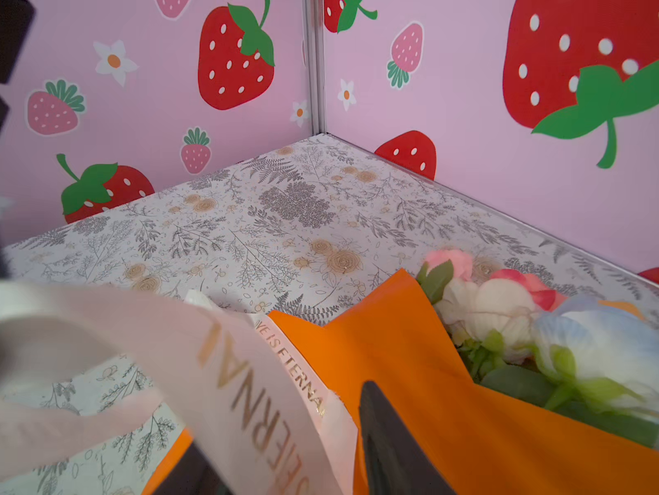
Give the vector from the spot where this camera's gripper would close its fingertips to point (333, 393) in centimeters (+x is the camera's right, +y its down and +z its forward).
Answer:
(1.3, 5.7, 12.4)

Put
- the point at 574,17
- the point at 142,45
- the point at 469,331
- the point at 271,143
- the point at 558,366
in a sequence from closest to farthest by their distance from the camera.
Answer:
the point at 558,366, the point at 469,331, the point at 574,17, the point at 142,45, the point at 271,143

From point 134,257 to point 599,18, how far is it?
2.055 ft

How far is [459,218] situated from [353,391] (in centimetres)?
31.3

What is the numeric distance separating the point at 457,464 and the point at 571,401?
0.291 ft

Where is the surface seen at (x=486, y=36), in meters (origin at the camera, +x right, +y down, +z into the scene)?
(0.213, -0.272, 0.398)

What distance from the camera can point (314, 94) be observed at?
0.690m

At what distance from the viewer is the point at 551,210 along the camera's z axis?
418 mm

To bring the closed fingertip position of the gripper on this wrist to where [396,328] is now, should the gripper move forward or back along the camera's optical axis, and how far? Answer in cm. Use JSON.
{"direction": "forward", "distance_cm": 14.8}

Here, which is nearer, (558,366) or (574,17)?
(558,366)

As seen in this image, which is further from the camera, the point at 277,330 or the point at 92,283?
the point at 92,283

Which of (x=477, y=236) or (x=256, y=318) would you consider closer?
(x=256, y=318)

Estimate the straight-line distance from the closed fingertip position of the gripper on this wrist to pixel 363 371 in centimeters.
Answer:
14.2

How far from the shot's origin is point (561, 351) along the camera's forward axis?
203 millimetres

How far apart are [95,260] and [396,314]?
0.432 metres

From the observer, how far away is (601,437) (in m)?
0.181

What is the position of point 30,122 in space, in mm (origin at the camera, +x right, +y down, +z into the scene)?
(-494, -193, 406)

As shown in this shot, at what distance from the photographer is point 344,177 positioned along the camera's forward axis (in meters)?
0.534

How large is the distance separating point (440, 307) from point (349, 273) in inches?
4.81

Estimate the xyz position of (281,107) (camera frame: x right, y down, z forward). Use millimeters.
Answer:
(-121, -323, 667)

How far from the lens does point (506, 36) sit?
15.01 inches

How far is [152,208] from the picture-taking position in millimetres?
476

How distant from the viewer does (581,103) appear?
0.353 meters

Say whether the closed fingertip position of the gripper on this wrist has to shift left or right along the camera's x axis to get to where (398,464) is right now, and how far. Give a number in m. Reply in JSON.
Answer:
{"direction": "right", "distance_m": 0.025}

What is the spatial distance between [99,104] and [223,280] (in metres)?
0.402

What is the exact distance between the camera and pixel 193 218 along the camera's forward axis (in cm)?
45.3

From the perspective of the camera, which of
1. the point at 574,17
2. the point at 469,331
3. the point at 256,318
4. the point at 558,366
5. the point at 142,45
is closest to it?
the point at 558,366
